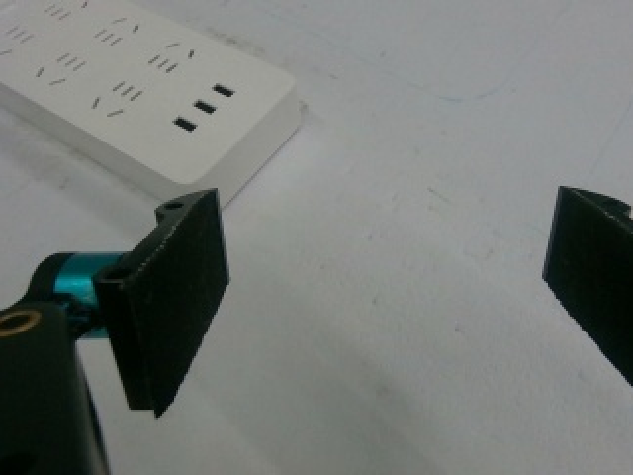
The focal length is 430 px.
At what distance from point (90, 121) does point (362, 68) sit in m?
0.159

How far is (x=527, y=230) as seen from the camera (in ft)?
0.676

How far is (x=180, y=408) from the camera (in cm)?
17.3

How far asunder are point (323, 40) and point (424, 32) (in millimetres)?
70

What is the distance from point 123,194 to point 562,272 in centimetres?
20.7

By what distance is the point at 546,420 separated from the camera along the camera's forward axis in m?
0.162

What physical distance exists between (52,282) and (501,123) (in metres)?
0.236

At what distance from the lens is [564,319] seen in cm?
18.2

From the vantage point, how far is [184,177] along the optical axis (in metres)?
0.195

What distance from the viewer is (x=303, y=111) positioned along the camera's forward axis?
0.837 feet

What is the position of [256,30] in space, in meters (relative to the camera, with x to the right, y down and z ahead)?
(-0.041, -0.141, 0.297)

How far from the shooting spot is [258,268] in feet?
0.667

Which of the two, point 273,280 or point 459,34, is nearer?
point 273,280

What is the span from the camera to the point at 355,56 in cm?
28.0

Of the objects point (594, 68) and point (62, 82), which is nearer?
point (62, 82)

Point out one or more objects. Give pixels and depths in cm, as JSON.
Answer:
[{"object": "strip", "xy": [119, 90], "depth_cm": 22.7}]

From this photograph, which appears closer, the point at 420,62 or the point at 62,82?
the point at 62,82

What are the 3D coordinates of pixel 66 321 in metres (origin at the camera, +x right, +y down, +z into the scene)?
(-0.039, 0.013, 0.071)
